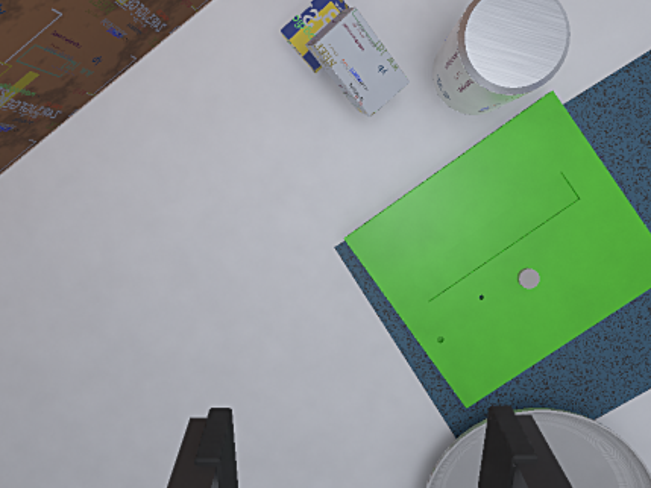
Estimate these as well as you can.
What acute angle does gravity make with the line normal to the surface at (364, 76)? 20 deg
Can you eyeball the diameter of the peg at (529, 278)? 0.7 in
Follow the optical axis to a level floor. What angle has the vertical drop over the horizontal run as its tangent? 83 deg
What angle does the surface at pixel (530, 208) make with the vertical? 89 deg
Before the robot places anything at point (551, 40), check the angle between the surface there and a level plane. 0 deg
